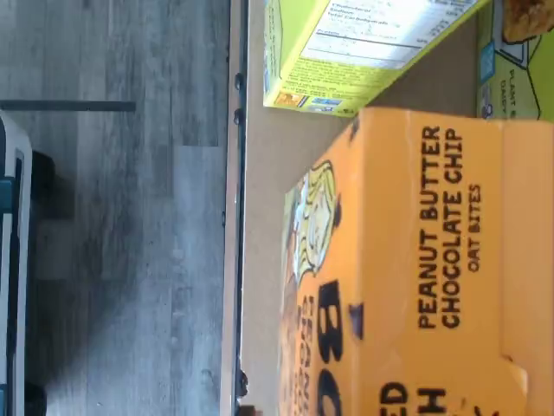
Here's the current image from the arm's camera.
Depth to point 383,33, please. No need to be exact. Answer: roughly 18 cm
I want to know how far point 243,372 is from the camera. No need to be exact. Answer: roughly 26 cm
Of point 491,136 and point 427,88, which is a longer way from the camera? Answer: point 427,88
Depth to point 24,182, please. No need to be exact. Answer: roughly 69 cm
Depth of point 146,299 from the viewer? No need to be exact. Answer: roughly 95 cm
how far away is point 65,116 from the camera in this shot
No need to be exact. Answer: roughly 97 cm
